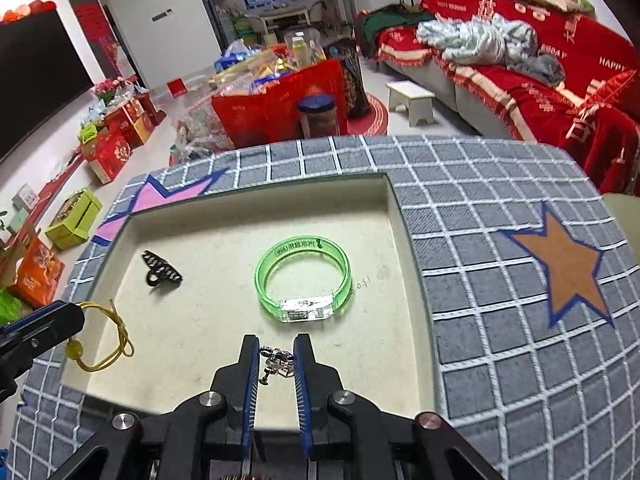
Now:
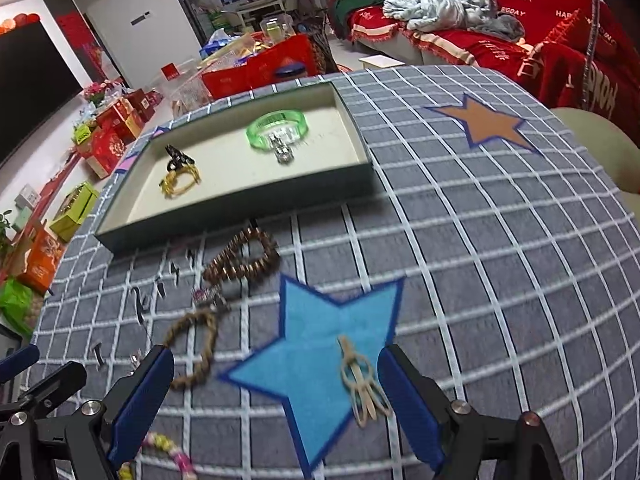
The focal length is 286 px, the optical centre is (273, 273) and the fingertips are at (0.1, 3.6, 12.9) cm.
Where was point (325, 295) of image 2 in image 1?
out of view
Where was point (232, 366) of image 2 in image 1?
out of view
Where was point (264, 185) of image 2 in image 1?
[274, 429]
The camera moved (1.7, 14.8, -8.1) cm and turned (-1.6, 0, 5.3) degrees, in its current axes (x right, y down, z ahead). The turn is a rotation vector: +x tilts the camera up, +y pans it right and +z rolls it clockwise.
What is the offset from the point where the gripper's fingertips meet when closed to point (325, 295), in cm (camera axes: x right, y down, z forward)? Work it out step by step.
Match in image 1: out of view, so can't triangulate
Estimated depth ~ 18.9 cm
Right of the camera = (x - centre x) * depth / focal length = (325 - 273) * 18.9 / 286 = 3.4 cm
Down from the camera = (y - centre y) * depth / focal length = (295 - 273) * 18.9 / 286 = 1.5 cm
From the fingertips = (right, down, depth) - fingertips = (3.4, 1.5, 18.9) - (0.1, 3.6, 12.9) = (3.3, -2.1, 6.0) cm
Is that point where the fingertips would close? no
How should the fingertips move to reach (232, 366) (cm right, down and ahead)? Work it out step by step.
Match in image 1: out of view, so can't triangulate
Estimated depth ~ 18.1 cm
Right of the camera ~ -2.7 cm
Down from the camera ~ 6.2 cm
From the fingertips = (right, down, depth) - fingertips = (-2.7, 6.2, 18.1) - (0.1, 3.6, 12.9) = (-2.8, 2.6, 5.2) cm
Is that point where the fingertips would close? no
